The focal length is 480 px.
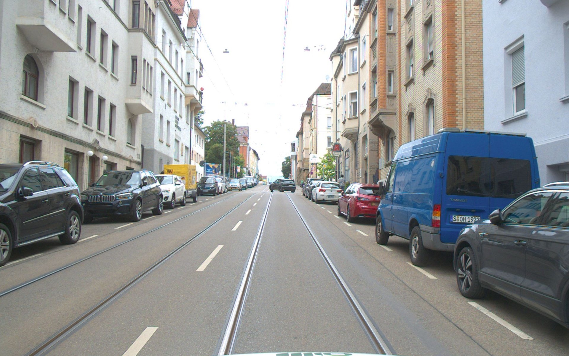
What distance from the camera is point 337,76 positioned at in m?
48.7

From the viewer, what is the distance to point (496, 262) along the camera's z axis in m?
5.79

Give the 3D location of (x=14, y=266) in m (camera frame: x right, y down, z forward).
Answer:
(-4.69, 1.48, 8.16)

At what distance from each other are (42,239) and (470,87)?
14.0 meters

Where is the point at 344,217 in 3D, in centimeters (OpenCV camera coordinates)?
(234, 168, 2019)

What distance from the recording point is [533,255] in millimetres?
5075

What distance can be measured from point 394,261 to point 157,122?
29.2 metres

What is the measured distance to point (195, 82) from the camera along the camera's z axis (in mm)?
46755

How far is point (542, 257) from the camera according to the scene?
4848 millimetres

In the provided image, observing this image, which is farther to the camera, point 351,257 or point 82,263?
point 351,257

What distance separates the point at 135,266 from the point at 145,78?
2277 centimetres

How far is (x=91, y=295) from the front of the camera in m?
6.15

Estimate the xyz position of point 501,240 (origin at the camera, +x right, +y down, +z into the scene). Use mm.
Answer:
(2550, 746, 5744)

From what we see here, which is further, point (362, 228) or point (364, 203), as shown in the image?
point (364, 203)

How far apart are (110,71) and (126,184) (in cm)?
884

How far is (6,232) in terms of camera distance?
825cm

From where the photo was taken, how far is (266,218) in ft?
60.3

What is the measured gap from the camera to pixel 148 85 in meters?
29.7

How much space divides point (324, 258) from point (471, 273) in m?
3.24

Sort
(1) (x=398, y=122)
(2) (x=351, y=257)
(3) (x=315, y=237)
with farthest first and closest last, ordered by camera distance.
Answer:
(1) (x=398, y=122) → (3) (x=315, y=237) → (2) (x=351, y=257)

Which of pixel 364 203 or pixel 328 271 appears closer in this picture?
pixel 328 271

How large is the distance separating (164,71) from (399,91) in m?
20.5

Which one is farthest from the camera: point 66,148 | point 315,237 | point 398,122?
point 398,122
